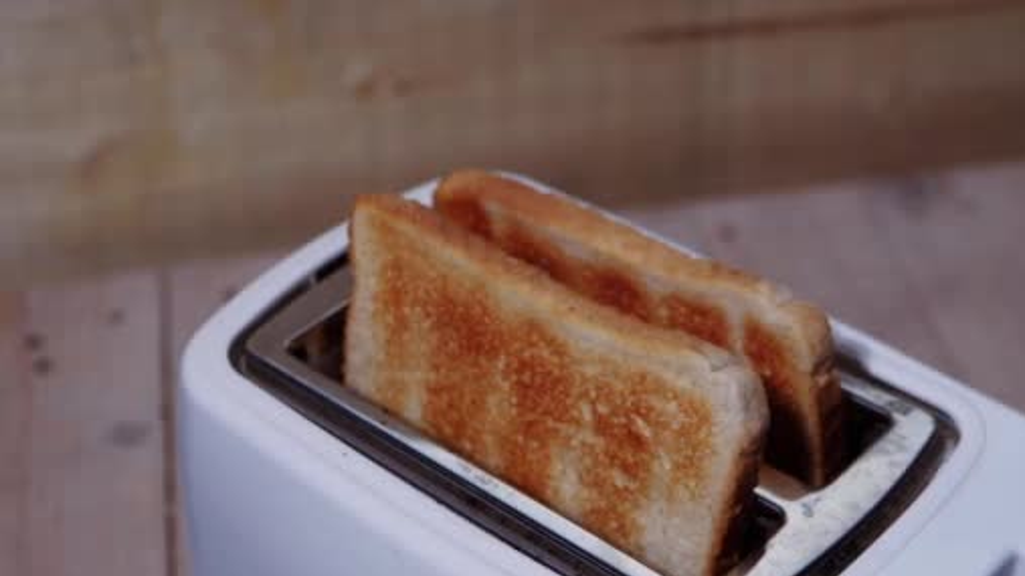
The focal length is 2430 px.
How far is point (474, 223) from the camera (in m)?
0.632
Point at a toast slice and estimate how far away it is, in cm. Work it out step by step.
Pixel: (554, 391)
Endpoints: (352, 257), (749, 516)
Span in pixels = √((749 − 352)² + (516 − 257)²) = 474 px
True span ≈ 11.5 cm
Depth = focal length × true span / span in pixels = 2430 × 11.5 / 474 = 59.0 cm
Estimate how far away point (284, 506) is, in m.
0.601
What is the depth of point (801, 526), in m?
0.582
